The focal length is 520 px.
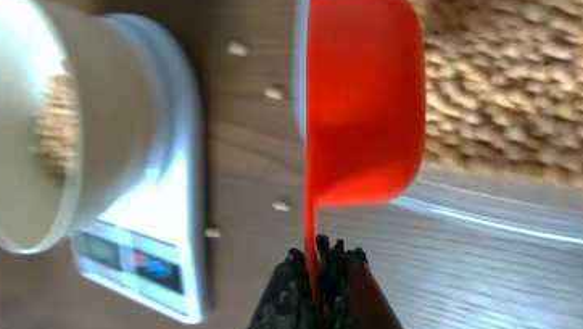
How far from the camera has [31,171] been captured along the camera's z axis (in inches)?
15.94

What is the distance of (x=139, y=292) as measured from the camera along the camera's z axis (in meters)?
0.43

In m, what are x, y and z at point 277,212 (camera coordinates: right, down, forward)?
(-0.008, 0.030, 0.340)

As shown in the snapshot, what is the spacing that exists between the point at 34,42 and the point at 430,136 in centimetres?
31.2

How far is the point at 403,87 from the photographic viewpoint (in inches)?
4.69

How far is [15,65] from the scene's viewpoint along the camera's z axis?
1.284 feet

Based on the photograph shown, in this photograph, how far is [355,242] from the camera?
30.6 centimetres

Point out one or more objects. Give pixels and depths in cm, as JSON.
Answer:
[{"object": "red scoop", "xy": [363, 84], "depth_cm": 11.5}]

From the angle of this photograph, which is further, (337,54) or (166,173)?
(166,173)

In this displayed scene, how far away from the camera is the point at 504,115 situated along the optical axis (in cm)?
19.8

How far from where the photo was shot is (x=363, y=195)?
0.12 meters

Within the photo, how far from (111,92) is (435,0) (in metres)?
0.20

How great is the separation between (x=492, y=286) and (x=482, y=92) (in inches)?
4.28

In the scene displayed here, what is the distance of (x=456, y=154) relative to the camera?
0.21 m

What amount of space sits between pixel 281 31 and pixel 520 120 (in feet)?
0.55

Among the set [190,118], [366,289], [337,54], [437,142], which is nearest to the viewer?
[366,289]

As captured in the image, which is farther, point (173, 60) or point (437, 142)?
point (173, 60)

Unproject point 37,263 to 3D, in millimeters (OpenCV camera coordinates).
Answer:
(-266, 103, 567)
